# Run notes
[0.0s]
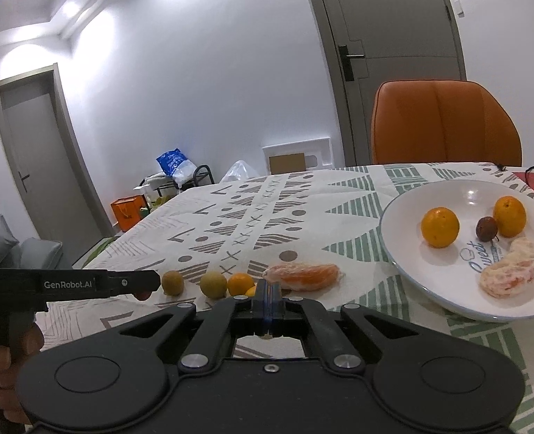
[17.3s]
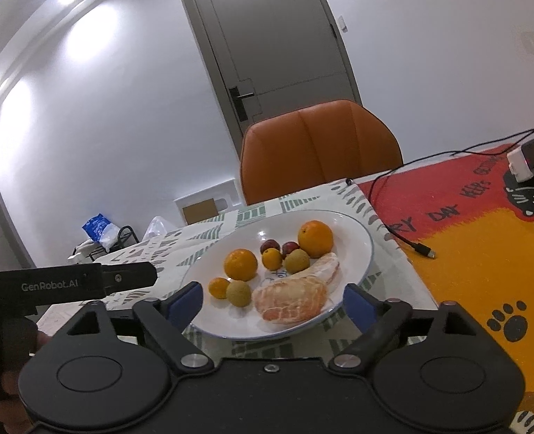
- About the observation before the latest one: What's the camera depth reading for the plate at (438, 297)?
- 0.130 m
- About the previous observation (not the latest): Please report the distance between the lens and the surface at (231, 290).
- 0.228 m
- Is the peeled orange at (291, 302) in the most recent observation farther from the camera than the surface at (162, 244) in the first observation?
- no
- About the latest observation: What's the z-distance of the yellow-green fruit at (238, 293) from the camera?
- 0.254 m
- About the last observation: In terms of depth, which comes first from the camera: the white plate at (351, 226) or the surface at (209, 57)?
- the white plate at (351, 226)
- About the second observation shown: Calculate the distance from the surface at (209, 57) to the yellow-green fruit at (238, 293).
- 1.651 m
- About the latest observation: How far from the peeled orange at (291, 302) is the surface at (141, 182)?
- 1.833 m
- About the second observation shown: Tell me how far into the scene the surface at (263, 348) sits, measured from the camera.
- 0.206 m
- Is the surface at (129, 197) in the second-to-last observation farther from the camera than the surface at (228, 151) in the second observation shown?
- yes
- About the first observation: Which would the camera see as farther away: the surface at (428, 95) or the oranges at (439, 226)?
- the surface at (428, 95)
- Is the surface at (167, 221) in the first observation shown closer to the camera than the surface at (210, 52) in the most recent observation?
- yes
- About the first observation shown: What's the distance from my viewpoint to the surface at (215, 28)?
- 1.404 m
